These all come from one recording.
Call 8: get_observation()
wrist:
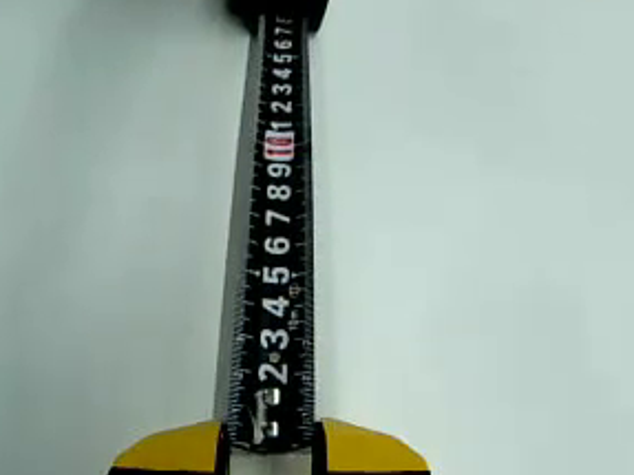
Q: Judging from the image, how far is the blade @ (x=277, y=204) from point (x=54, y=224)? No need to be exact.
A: Around 9 centimeters, point to point.
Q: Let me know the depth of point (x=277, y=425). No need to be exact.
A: 12 centimeters, roughly.
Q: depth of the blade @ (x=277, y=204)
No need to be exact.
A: Its depth is about 16 centimeters.
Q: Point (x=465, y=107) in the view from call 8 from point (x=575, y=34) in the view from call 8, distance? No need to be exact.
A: Best guess: 13 centimeters.
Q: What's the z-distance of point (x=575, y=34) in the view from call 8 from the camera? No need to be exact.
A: Maybe 25 centimeters.
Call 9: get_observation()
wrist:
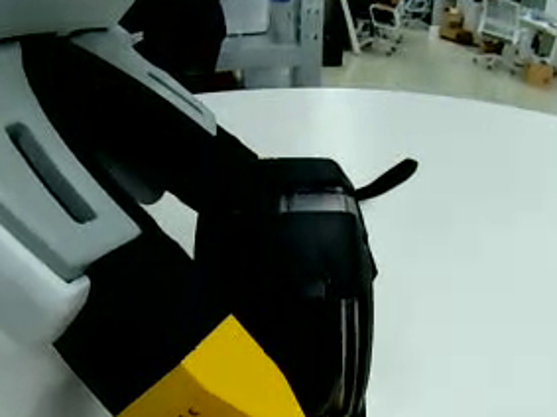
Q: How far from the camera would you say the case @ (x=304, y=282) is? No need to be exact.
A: I'd estimate 9 centimeters.
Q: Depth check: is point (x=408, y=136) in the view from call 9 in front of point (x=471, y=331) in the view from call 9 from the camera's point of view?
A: No
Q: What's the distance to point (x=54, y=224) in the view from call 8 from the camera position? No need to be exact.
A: The depth is 16 centimeters.
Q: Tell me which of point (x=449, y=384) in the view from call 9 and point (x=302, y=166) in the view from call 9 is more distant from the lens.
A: The more distant is point (x=449, y=384) in the view from call 9.
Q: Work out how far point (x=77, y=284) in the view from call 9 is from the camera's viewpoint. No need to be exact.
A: 6 centimeters or so.
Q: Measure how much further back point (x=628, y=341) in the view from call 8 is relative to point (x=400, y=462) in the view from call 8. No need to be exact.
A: Close to 7 centimeters.
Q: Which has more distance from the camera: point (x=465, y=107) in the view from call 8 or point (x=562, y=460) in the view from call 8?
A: My answer is point (x=465, y=107) in the view from call 8.
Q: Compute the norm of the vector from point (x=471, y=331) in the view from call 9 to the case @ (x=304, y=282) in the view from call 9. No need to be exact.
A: That's roughly 12 centimeters.
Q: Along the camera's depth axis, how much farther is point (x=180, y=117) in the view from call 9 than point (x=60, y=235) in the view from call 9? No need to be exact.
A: Point (x=180, y=117) in the view from call 9 is 8 centimeters farther back.
